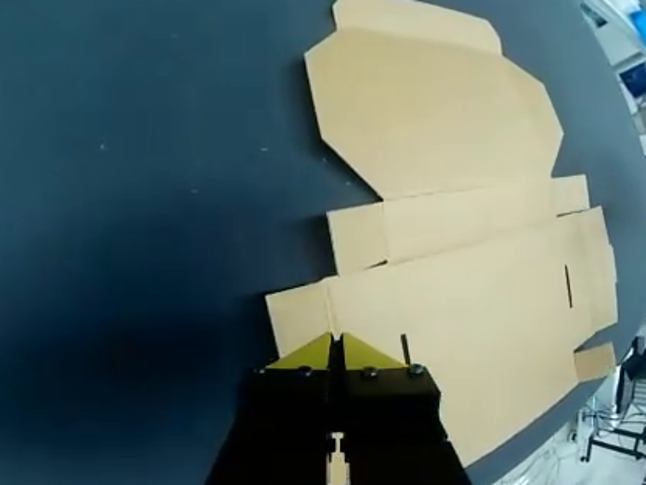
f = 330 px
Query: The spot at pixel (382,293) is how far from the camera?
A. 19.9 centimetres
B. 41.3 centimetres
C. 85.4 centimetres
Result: A
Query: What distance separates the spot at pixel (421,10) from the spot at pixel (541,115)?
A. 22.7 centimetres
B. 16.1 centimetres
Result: B
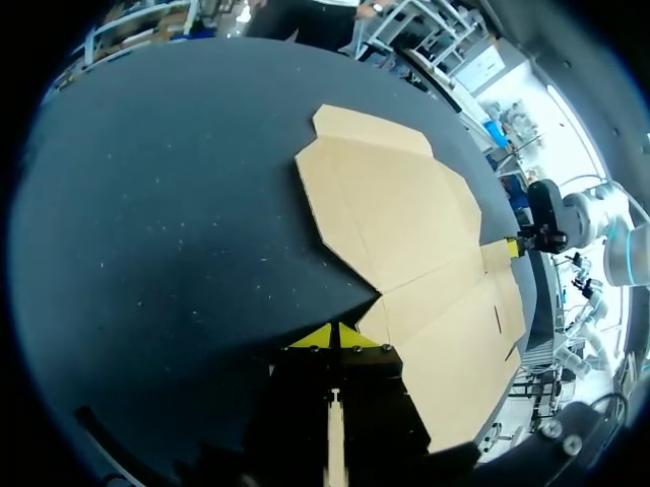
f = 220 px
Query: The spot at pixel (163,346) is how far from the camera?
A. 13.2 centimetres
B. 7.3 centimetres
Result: B
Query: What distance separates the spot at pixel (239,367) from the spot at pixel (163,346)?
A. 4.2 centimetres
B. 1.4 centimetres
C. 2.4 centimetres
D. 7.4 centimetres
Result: A
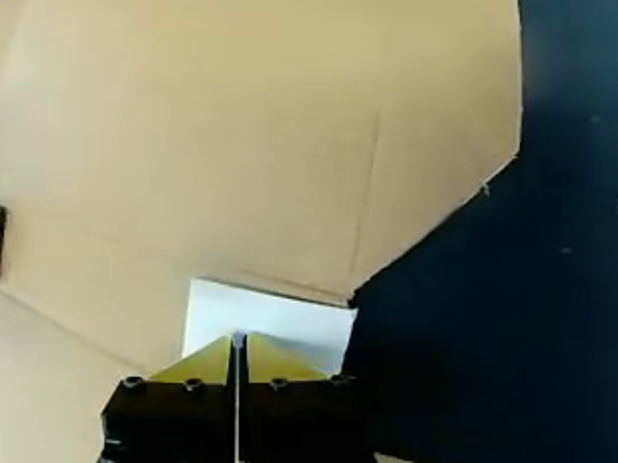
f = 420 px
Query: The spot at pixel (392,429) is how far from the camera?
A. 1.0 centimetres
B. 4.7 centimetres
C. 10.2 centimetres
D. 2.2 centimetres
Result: C
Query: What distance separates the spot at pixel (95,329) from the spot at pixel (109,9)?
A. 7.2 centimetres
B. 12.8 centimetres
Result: B
